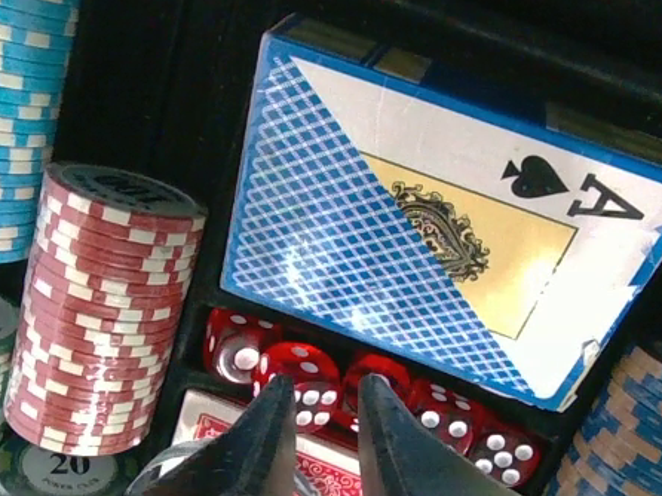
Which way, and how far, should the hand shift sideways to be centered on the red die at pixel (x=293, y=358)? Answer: 8 millimeters to the left
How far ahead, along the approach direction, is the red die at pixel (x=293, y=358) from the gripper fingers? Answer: 16 millimeters
